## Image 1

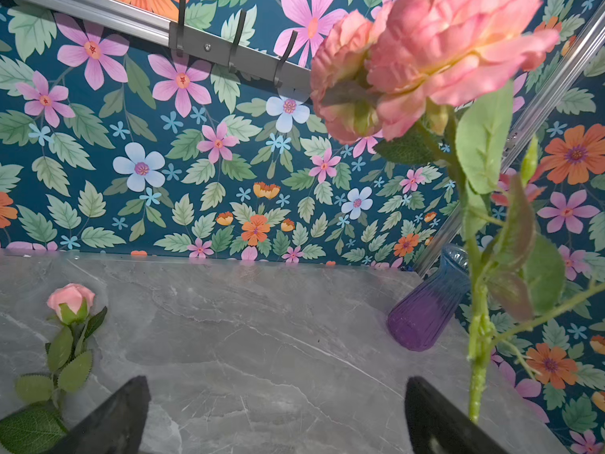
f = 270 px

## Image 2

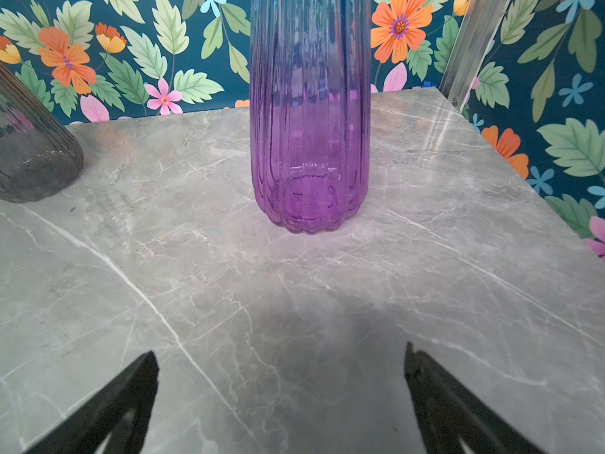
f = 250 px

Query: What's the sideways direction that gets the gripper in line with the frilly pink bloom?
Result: left
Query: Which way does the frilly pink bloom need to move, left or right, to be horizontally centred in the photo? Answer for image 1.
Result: left
